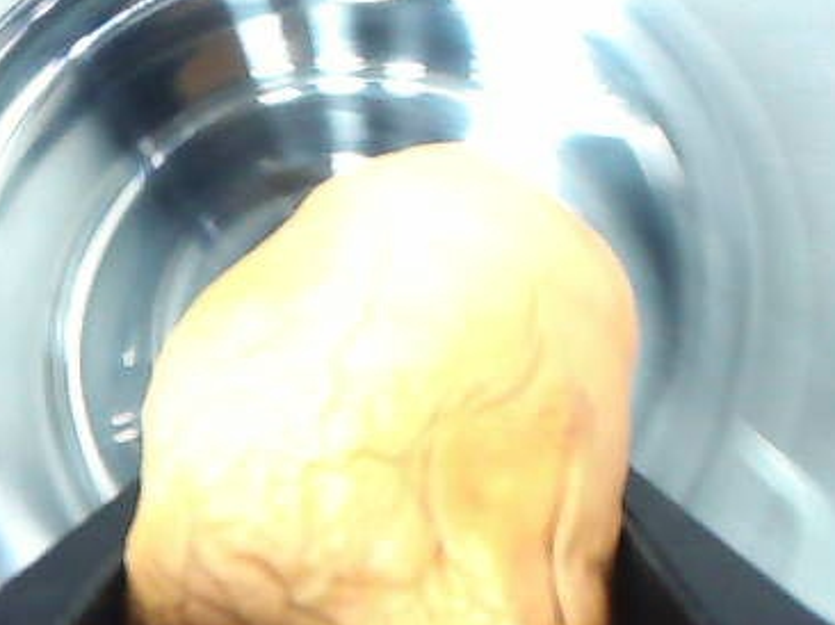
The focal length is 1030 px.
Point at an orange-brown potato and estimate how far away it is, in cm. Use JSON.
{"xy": [379, 477], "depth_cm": 8.5}
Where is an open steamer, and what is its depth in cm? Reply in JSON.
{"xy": [208, 185], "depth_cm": 37.2}
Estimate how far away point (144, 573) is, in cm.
9.4
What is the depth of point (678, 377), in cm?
27.0
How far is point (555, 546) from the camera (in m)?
0.088
